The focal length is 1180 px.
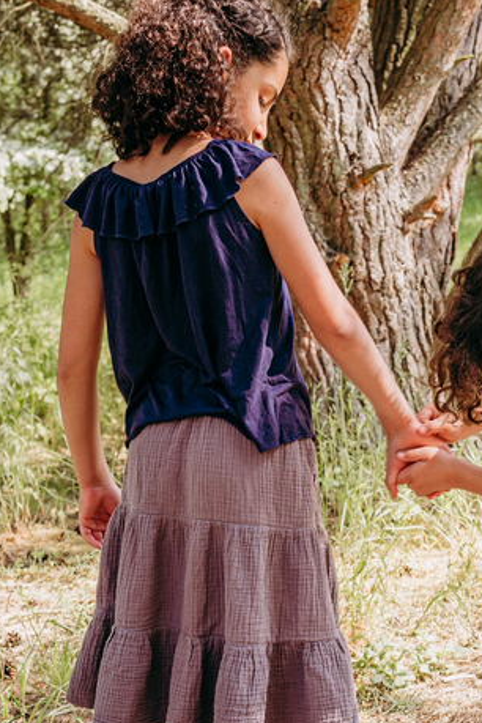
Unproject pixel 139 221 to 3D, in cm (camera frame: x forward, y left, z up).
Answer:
(205, 17, 23)

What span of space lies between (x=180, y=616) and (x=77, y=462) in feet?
1.36

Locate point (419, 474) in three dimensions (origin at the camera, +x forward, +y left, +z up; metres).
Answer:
(2.28, -0.35, -0.22)

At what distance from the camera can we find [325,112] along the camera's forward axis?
4291 millimetres

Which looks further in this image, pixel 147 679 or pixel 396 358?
pixel 396 358

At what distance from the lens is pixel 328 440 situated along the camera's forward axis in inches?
173

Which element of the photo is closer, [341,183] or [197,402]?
[197,402]

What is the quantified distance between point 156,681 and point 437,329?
2.76ft

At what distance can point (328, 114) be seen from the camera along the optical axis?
14.1 ft

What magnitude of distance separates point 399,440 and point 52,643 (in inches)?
65.6

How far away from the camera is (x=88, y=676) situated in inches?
89.2

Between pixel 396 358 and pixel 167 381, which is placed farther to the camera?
pixel 396 358

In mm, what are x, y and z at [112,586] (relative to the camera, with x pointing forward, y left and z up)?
(2235, 247, -430)

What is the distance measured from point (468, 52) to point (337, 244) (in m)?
1.17

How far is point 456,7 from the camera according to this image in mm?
4602

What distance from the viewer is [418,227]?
15.6 ft

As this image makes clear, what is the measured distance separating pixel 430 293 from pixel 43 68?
2.99 m

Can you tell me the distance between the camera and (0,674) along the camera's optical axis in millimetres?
3417

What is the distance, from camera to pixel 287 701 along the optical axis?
2.11 meters

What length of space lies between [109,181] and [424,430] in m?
0.76

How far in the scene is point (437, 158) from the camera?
4.73m
